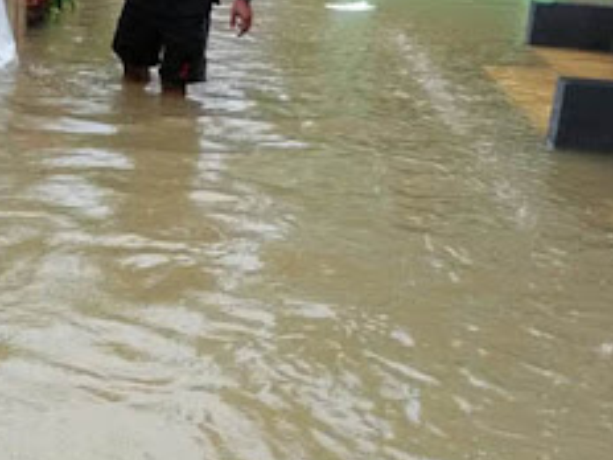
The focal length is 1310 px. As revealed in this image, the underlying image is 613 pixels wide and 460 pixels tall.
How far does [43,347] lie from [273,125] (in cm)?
355

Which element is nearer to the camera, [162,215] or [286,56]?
[162,215]

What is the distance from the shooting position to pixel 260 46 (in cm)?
1024

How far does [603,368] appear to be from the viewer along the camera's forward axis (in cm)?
454

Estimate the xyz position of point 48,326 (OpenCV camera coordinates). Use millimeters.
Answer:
(-872, 327, 4417)

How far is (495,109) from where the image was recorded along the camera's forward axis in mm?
8630

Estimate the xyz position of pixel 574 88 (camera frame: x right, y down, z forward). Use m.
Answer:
(1.51, -0.80, 7.43)

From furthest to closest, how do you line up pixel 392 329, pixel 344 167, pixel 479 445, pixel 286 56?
pixel 286 56, pixel 344 167, pixel 392 329, pixel 479 445

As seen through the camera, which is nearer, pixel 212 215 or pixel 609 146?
pixel 212 215

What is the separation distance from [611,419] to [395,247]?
164cm

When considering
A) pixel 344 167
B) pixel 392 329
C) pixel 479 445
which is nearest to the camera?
pixel 479 445

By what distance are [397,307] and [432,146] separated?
2.71 m

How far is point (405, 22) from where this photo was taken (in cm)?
1237

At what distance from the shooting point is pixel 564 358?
15.1 ft

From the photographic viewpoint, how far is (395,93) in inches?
351

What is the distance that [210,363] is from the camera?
4255 millimetres

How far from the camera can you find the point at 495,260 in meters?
5.56

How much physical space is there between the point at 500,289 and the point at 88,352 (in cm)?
177

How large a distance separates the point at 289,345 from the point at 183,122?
10.3 ft

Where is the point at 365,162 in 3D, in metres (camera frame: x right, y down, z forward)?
(0.31, -0.36, 6.96)

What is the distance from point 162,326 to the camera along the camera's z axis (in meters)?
4.51

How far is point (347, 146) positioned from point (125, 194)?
1704 mm
